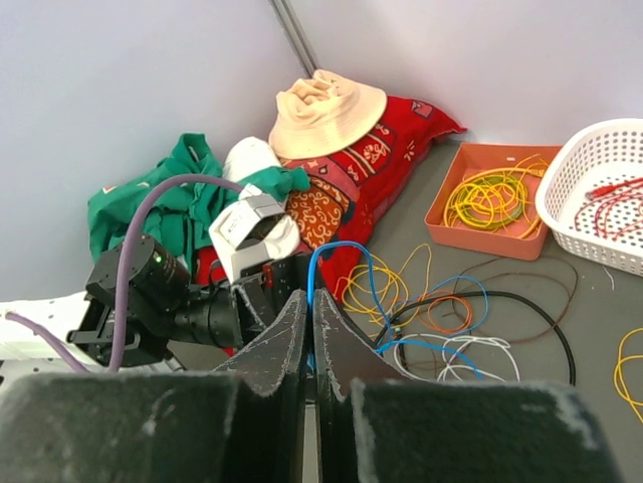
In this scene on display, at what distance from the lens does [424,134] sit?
2.659ft

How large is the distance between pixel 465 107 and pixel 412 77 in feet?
0.41

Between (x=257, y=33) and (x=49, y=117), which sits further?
(x=257, y=33)

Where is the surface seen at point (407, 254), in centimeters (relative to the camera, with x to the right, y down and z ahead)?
(16.0, 1.7, 73.5)

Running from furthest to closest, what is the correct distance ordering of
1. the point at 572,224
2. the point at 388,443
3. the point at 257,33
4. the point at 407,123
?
the point at 257,33 > the point at 407,123 > the point at 572,224 > the point at 388,443

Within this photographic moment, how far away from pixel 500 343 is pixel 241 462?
61.2 cm

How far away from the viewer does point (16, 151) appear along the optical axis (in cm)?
63.4

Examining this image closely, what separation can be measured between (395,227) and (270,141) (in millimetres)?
324

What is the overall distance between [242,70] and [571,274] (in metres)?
0.75

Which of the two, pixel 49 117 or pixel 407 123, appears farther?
pixel 407 123

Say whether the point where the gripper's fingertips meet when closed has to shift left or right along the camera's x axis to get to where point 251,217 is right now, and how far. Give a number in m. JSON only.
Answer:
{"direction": "left", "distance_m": 0.052}

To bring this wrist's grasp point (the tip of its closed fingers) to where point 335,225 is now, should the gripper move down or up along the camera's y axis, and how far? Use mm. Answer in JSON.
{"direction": "up", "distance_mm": 55}

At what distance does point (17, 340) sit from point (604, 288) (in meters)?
0.72

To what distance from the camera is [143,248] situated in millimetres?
320

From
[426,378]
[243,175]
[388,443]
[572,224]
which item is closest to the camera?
[388,443]

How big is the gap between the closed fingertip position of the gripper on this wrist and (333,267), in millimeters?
571

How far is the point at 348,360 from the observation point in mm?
82

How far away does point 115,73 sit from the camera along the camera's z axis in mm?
698

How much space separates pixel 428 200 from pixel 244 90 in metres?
0.48

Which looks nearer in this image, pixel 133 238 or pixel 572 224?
pixel 133 238

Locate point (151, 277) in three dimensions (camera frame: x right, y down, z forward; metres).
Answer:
(-0.136, 0.026, 0.314)

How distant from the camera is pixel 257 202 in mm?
323

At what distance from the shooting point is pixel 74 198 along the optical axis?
0.71 metres

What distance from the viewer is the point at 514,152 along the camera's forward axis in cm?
70.7

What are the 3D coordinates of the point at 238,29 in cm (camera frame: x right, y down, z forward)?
(-17.6, -45.8, 83.2)

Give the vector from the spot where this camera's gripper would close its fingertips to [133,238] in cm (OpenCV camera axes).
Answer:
(-15.0, -2.5, 17.1)

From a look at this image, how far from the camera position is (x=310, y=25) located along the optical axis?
0.88m
